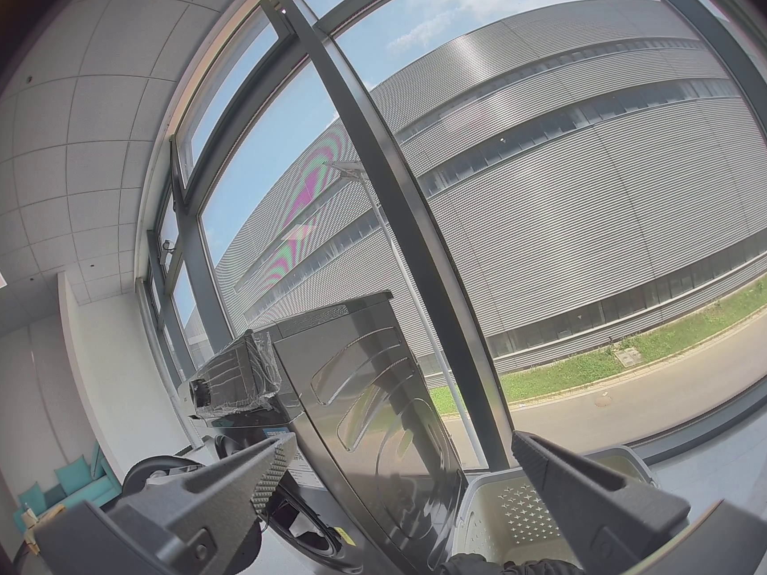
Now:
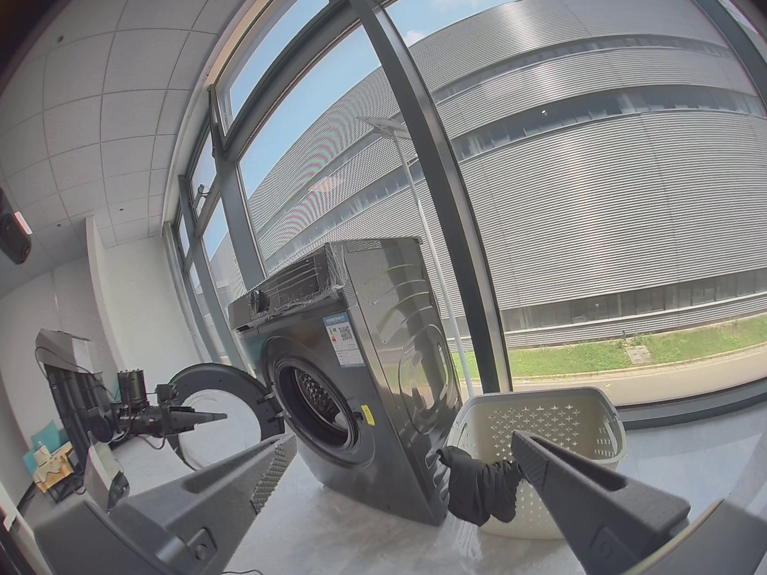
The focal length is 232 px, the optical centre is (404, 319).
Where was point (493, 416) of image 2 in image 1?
[504, 495]
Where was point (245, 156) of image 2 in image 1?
[207, 209]
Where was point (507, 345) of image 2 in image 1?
[507, 401]
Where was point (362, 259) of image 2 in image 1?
[310, 341]
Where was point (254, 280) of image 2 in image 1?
[220, 343]
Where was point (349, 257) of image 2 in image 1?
[284, 345]
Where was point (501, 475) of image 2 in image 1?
out of view
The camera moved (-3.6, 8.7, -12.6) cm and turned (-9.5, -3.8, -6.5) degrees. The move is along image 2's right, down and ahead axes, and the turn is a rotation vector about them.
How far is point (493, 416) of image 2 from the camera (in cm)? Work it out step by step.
Match in image 1: (504, 495)
Lens distortion: too large to triangulate
Depth by eye ≈ 63.3 cm
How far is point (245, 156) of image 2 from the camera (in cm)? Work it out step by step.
Match in image 1: (207, 209)
Lens distortion: too large to triangulate
Depth by eye ≈ 132.6 cm
